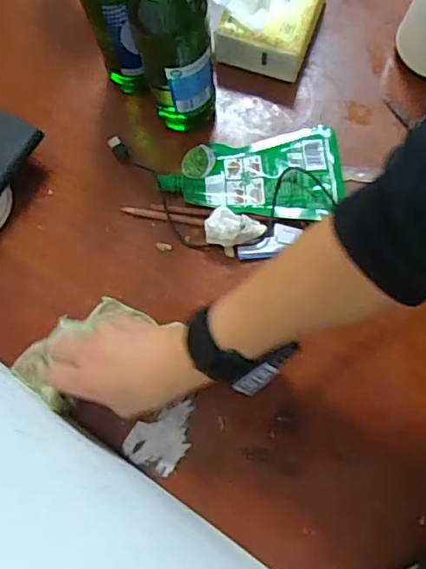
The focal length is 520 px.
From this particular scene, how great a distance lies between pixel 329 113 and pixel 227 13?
0.152 meters

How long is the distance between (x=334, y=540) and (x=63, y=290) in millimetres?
343

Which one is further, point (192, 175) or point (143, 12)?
point (192, 175)

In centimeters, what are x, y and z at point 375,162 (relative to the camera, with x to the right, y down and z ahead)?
(17.3, -13.1, 54.6)

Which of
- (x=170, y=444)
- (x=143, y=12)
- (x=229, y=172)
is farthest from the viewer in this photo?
(x=229, y=172)

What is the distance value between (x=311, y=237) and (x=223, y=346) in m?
0.106

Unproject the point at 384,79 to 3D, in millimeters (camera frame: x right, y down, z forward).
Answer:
(195, -233, 578)

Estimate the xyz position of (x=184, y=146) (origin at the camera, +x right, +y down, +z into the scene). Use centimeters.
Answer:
(-3.1, -15.4, 57.4)

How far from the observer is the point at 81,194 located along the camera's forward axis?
1.814ft

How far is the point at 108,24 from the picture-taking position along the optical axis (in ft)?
1.583

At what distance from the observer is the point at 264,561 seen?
1.505 ft

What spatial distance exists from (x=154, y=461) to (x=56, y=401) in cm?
10.3

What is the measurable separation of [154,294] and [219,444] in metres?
0.157

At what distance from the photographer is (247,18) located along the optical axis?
541 millimetres

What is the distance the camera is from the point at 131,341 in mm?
444

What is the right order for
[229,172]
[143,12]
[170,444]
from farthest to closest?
[229,172] > [170,444] > [143,12]

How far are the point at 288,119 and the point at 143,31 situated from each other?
0.643 feet

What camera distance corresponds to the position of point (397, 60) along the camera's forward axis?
585 mm

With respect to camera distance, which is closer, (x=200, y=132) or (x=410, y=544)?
(x=410, y=544)

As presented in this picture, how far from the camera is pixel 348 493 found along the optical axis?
471 millimetres

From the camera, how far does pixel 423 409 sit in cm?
48.0

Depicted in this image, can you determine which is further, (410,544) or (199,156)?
(199,156)

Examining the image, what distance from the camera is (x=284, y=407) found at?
49.1 cm
